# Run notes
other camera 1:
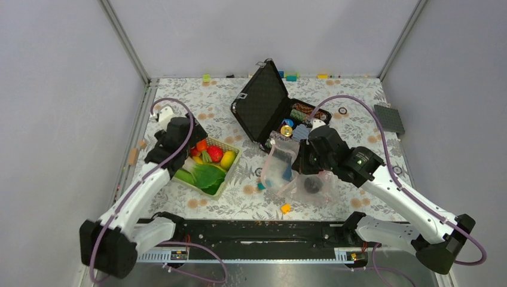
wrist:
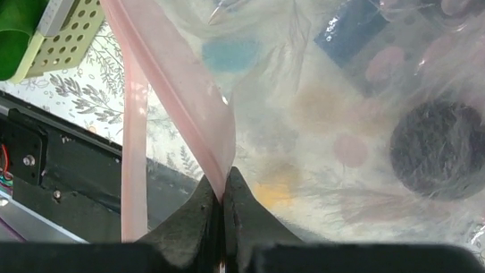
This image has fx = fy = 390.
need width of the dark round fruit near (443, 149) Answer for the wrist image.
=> About 76 millimetres, judging by the image.
